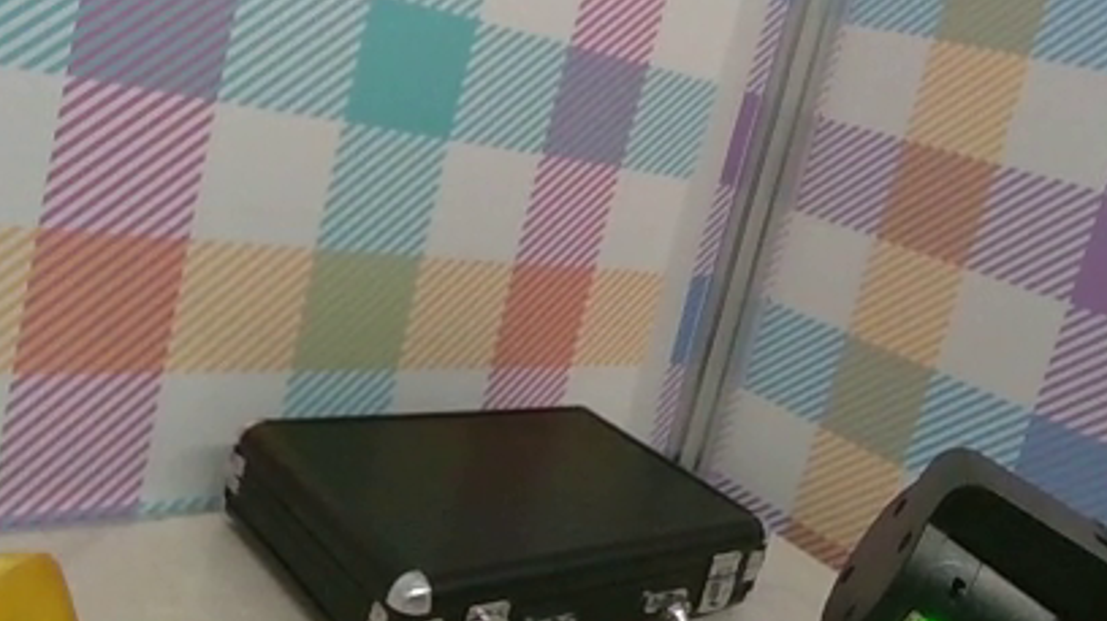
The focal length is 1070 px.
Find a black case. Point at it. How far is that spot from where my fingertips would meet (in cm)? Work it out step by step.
Where the fingertips would meet: pixel (609, 612), depth: about 9.3 cm
Black case: pixel (462, 543), depth: about 57.1 cm
Ahead = object depth - fingertip depth = 57.1 - 9.3 = 47.8 cm
Right of the fingertips: about -7.5 cm
Down from the fingertips: about 14.4 cm
Straight-line distance = sqrt(ahead^2 + right^2 + down^2) = sqrt(47.8^2 + (-7.5)^2 + 14.4^2) = 50.5 cm
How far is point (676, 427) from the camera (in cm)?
102.3
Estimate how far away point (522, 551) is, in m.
0.579
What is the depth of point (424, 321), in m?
0.793
